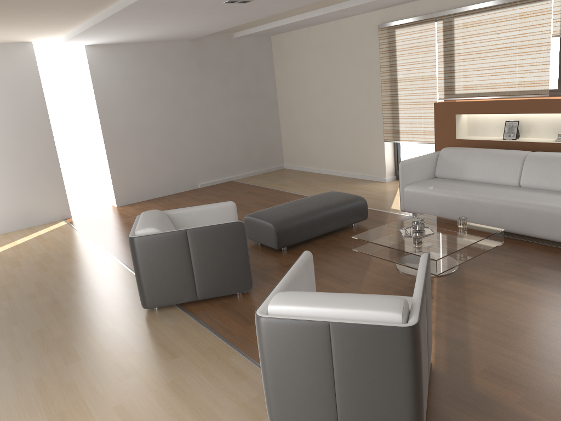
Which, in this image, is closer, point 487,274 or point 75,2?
point 487,274

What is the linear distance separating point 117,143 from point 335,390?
21.3ft

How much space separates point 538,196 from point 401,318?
10.7 feet

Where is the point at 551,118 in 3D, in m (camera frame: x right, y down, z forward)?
(3.06, -1.04, 5.49)

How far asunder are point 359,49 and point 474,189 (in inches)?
130

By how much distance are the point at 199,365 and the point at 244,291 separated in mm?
978

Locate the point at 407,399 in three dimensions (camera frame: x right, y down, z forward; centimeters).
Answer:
(55, 82, 210)

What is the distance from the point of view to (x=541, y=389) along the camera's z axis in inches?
100

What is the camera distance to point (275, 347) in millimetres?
2256

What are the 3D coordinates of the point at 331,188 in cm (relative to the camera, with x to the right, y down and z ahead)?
(79, -34, 753)

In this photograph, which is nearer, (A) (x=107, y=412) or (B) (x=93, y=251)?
(A) (x=107, y=412)

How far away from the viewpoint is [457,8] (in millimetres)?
5895

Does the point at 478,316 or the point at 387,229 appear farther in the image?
the point at 387,229

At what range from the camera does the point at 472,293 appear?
367 cm

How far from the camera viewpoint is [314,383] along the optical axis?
7.34 ft

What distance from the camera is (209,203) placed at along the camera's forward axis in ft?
24.5

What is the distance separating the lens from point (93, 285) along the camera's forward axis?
4.66 m

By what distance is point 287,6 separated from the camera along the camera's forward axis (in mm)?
5611

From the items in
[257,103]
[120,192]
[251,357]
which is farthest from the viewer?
[257,103]

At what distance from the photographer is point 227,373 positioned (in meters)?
3.00

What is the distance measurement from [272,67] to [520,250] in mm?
6172

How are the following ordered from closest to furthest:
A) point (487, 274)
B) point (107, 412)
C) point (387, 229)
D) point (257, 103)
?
point (107, 412)
point (487, 274)
point (387, 229)
point (257, 103)

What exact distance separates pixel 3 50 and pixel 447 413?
23.1ft
